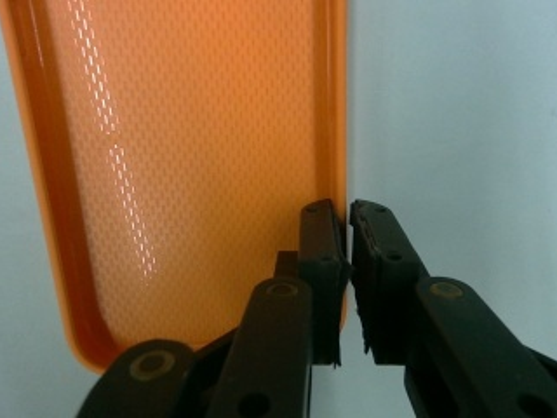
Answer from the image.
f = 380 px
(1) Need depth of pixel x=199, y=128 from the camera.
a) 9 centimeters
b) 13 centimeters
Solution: a
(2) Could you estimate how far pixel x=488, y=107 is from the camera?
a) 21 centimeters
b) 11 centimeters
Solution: b
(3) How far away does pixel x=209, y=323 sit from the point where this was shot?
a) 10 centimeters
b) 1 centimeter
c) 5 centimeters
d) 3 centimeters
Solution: a
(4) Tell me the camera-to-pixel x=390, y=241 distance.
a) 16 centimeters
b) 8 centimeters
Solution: b
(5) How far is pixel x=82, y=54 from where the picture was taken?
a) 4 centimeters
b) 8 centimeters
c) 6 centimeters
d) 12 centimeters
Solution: b
